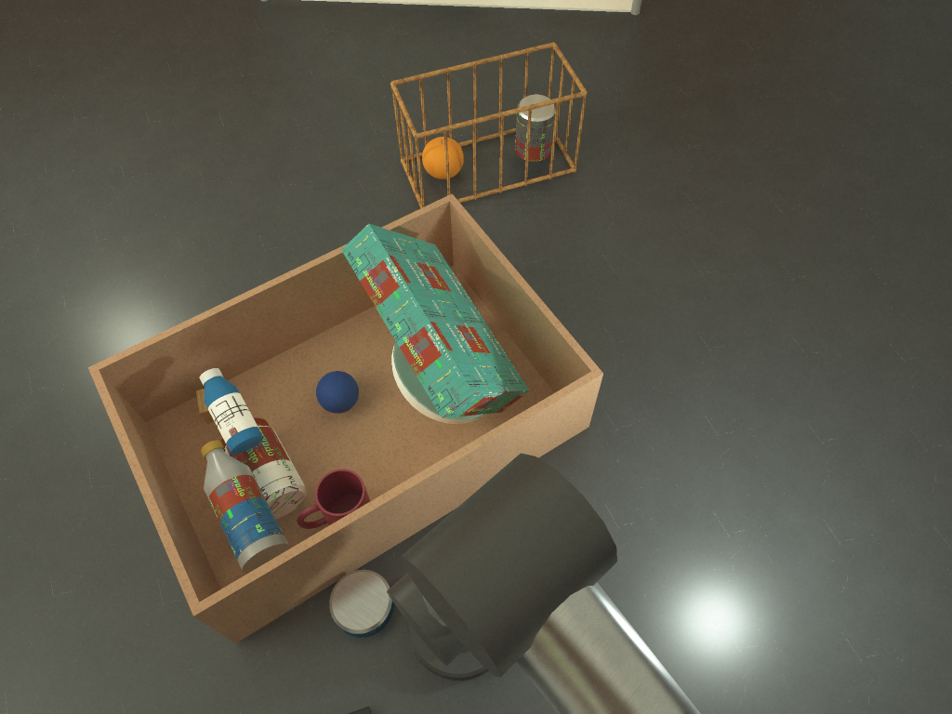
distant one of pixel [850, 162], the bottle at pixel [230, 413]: pixel [850, 162]
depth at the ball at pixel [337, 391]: 113.6 cm
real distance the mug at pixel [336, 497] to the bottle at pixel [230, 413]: 19.9 cm
